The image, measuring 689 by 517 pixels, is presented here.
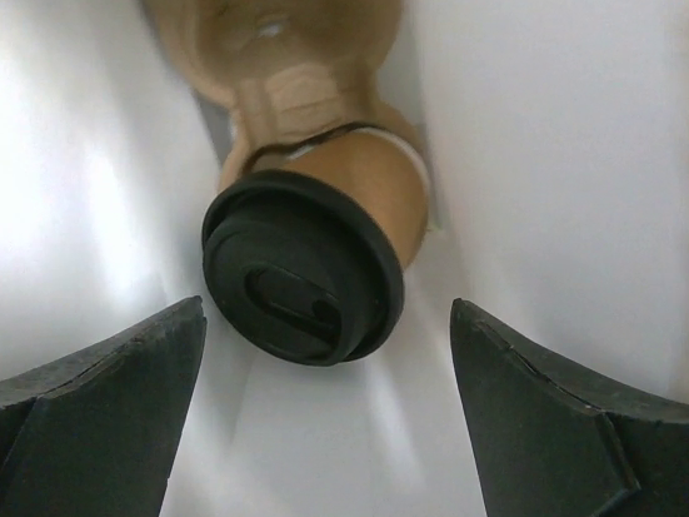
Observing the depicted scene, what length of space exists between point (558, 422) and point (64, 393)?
3.08 inches

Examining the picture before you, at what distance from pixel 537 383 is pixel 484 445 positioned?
1.49 inches

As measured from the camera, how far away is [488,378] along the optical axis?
4.42 inches

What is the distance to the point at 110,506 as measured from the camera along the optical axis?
0.306ft

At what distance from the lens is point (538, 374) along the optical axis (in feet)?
0.289

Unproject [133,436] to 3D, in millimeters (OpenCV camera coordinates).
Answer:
(-44, 37, 103)

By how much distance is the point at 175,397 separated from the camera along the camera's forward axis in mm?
127

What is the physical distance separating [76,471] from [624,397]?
9.0 centimetres

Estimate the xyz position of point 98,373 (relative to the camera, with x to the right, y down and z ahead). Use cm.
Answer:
(-4.5, 2.1, 8.9)

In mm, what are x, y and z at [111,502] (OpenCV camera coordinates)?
(-45, 47, 94)

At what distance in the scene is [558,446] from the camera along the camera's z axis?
0.247 ft

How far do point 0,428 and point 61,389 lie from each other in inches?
0.63

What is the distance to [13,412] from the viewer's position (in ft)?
0.222

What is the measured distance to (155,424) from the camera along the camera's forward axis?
115 mm

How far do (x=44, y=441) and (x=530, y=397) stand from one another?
3.11 inches

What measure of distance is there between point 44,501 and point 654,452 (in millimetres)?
82

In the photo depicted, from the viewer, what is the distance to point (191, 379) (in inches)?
5.52

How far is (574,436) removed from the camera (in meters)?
0.070
